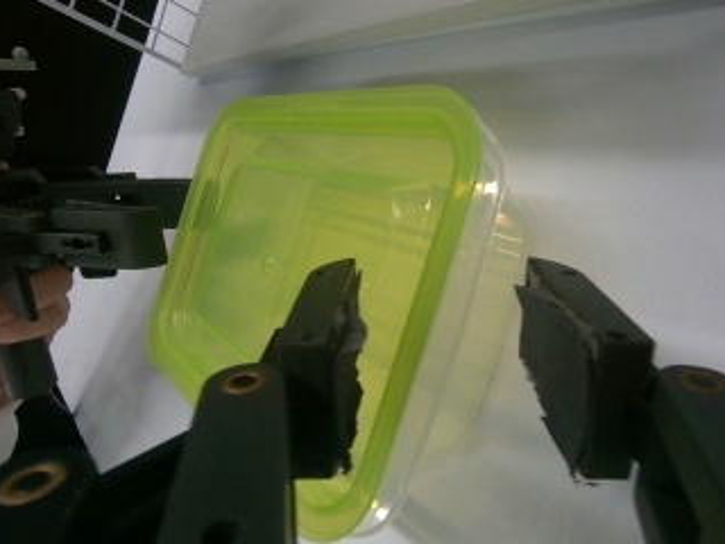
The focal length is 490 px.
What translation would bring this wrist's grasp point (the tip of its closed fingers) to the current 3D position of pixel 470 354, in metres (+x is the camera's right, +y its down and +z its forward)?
(0.016, 0.020, 0.041)

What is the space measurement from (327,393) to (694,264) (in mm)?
93

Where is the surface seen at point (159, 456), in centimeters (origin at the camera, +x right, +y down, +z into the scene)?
(-2.4, 2.2, 6.1)

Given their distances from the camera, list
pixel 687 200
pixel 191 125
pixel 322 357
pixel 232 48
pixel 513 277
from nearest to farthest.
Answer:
1. pixel 322 357
2. pixel 687 200
3. pixel 513 277
4. pixel 232 48
5. pixel 191 125

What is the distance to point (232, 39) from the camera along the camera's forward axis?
0.315 m

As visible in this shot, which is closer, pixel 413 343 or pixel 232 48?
pixel 413 343

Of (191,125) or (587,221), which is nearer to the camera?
(587,221)

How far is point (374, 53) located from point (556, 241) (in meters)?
0.133

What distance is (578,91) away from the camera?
0.141 meters

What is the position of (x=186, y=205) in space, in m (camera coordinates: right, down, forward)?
(-0.074, -0.028, 0.216)

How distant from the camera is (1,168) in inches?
10.01

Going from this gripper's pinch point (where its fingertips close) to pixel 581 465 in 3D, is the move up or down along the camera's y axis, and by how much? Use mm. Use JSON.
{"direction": "down", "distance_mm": 24}

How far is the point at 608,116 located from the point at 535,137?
23 millimetres

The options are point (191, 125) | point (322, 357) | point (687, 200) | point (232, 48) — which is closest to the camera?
point (322, 357)

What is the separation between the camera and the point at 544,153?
0.477 ft

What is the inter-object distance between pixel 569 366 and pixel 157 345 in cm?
18.1

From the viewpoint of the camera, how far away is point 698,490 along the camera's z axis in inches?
2.11

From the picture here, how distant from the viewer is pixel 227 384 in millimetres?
67

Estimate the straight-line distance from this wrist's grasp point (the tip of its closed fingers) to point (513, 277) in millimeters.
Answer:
44

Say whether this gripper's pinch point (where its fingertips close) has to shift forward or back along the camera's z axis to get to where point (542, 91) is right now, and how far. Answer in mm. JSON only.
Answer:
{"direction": "forward", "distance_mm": 39}

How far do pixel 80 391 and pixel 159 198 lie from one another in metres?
0.280

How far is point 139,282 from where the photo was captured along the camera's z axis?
1.265 feet

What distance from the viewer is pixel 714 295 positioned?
0.345ft

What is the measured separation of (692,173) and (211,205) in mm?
175

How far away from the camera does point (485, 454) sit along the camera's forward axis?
14.1 cm

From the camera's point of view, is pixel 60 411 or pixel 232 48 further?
pixel 60 411

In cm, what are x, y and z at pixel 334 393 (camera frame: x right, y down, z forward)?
(-0.4, 1.7, 7.1)
